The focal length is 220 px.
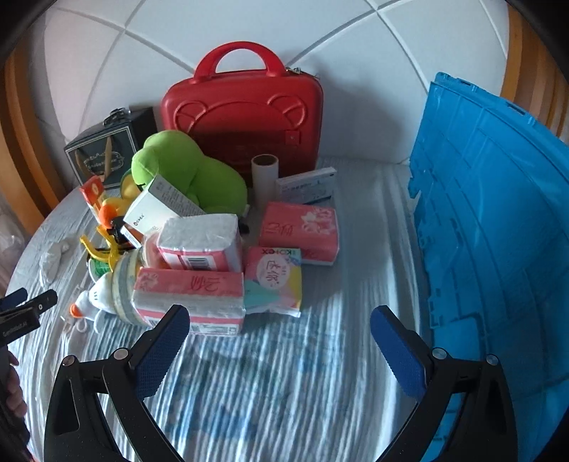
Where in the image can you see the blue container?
(491,227)

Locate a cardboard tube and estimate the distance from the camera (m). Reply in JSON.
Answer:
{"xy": [265, 174], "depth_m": 0.349}

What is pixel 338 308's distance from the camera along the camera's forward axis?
0.952 feet

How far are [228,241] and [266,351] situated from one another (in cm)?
14.7

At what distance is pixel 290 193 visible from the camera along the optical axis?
375 mm

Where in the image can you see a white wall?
(149, 64)

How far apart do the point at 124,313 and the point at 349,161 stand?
1.937 ft

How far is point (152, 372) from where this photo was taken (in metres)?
0.064

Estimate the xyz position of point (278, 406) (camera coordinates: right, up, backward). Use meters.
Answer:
(-0.002, -0.193, -0.207)

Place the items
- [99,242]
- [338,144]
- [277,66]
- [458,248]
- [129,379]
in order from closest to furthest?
[129,379] < [458,248] < [277,66] < [99,242] < [338,144]

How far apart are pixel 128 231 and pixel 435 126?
476 millimetres

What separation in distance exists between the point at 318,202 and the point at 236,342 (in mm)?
302

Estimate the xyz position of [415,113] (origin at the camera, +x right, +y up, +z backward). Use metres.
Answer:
(0.369, 0.354, -0.438)

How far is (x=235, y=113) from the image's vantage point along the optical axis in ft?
1.018

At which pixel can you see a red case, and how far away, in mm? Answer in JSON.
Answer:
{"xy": [245, 117], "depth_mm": 317}

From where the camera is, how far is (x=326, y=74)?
388mm

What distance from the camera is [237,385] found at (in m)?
0.221

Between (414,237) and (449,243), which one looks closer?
(449,243)

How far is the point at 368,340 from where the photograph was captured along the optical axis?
0.258m

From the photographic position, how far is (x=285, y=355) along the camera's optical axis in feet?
0.818

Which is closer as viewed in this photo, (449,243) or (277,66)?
(449,243)
